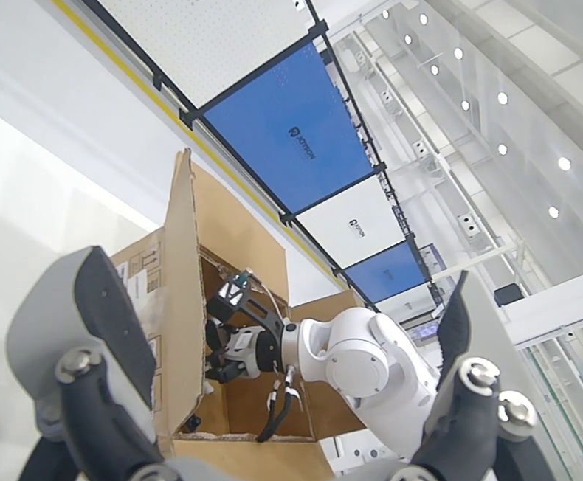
- Quick one: depth of point (504, 268) (meters)?
= 6.40
- Has point (252, 126) got more than 6.2m of space between it and the camera? Return a boolean.
= false
- How far off is point (178, 57) from whoever took this picture (meters)?
= 2.35
- distance from camera to point (272, 96) (meters)?
= 2.71
- Determine whether point (502, 213) is located at a distance greater than 10m from the camera. Return a boolean.
= false
